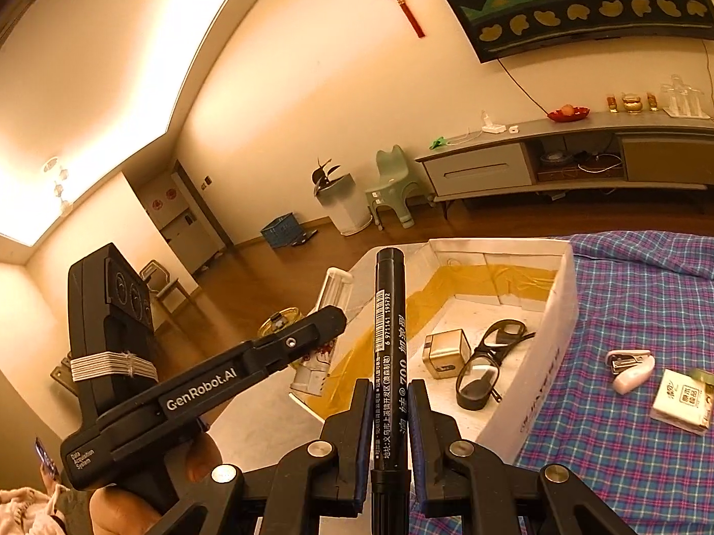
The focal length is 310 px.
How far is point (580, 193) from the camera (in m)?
1.434
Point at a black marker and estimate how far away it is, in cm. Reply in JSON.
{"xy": [389, 475], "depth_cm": 9.8}
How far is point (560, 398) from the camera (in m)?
0.304
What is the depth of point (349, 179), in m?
2.318
